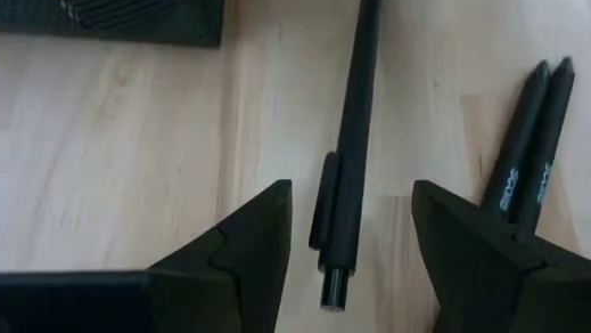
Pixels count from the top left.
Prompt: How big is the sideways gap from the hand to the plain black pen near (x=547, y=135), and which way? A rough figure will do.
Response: 9 cm right.

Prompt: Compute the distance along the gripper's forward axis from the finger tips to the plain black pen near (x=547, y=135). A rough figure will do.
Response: 5 cm.

